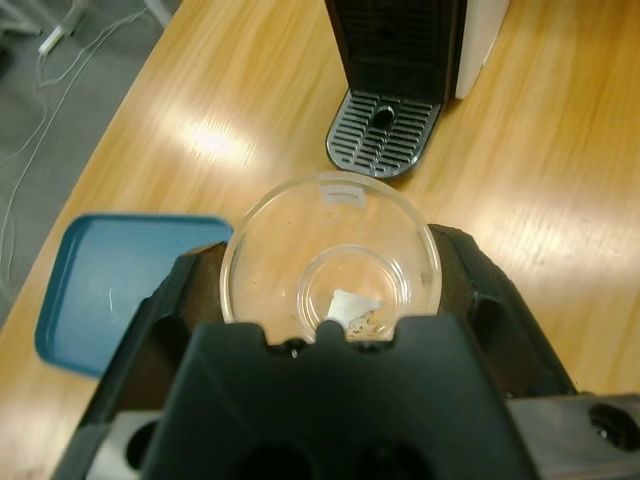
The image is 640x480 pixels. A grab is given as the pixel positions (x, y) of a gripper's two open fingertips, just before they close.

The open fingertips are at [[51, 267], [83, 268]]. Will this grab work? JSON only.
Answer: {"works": true}

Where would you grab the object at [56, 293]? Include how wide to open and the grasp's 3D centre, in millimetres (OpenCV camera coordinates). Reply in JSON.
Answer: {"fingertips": [[117, 230], [122, 204]], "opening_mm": 32, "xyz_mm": [-237, -48, 339]}

